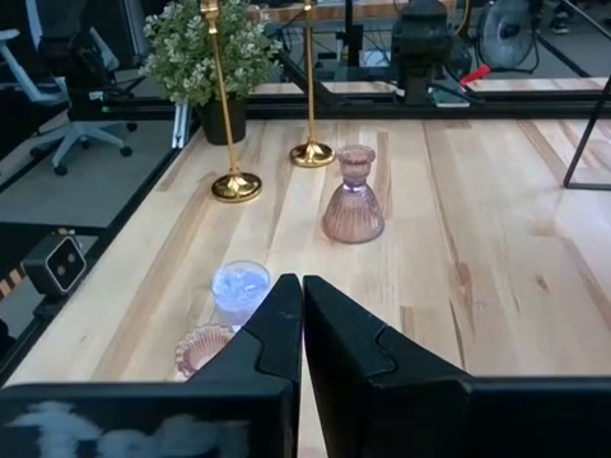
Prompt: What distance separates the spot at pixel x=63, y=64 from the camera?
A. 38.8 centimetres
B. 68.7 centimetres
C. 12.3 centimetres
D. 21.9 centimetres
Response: B

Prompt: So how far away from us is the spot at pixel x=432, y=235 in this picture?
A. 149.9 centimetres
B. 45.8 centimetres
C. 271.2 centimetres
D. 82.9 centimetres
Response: B

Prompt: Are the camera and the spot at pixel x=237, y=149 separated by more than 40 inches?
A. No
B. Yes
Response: A

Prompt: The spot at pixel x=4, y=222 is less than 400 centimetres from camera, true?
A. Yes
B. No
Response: A

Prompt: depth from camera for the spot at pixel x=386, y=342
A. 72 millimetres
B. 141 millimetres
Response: A

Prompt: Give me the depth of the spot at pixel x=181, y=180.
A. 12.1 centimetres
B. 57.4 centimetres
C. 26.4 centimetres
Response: B

